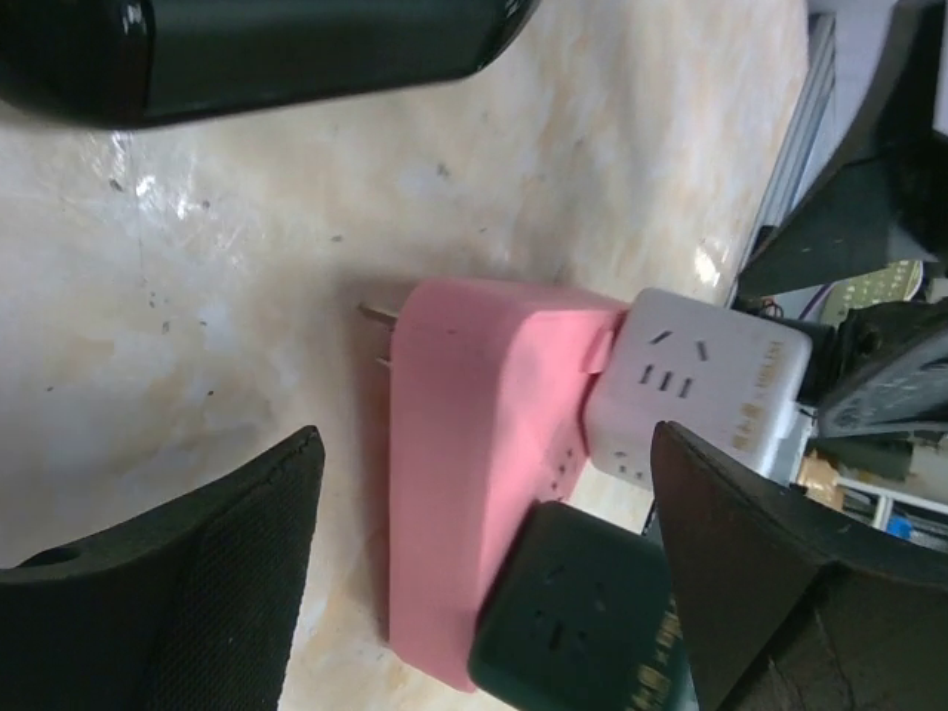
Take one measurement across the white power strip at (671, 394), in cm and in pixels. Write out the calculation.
True size ≈ 5.9 cm
Edge pixels: (602, 374), (790, 428)
Size in pixels = sqrt((790 - 602)^2 + (428 - 374)^2) = 196 px
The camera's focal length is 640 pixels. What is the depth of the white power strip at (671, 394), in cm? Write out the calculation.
Distance = focal length * true size / size in pixels = 640 * 5.9 / 196 = 19.3 cm
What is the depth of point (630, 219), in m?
0.306
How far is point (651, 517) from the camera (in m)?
0.428
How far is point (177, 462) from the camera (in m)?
0.138
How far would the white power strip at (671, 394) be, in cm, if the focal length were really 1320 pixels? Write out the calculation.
Distance = focal length * true size / size in pixels = 1320 * 5.9 / 196 = 39.7 cm
